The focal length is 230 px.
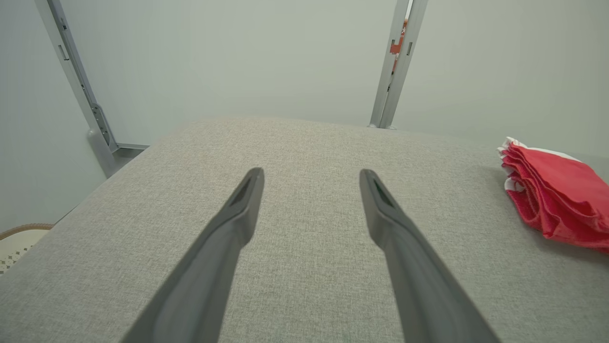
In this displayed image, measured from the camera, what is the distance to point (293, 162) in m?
0.336

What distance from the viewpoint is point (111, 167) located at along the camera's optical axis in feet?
2.250

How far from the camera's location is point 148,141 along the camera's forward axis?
877 mm

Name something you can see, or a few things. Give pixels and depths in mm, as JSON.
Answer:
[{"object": "garment", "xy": [556, 195], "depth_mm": 225}]

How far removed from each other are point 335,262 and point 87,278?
216 millimetres

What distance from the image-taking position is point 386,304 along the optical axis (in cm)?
18.7

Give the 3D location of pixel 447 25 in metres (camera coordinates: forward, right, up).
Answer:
(0.614, 0.387, 0.378)

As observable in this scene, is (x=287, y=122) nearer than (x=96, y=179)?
Yes

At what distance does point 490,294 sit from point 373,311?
108 mm

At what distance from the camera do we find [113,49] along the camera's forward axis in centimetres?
70.1

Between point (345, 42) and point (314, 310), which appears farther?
point (345, 42)

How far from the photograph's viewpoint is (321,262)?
21.2 centimetres

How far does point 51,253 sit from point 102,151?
1.874 feet

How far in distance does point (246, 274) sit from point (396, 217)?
0.166m

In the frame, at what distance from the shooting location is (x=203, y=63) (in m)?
0.714

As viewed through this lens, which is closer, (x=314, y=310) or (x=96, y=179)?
(x=314, y=310)

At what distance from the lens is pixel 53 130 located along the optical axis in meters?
0.522

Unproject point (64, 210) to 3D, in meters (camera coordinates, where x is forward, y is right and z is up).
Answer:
(0.565, -0.618, -0.119)
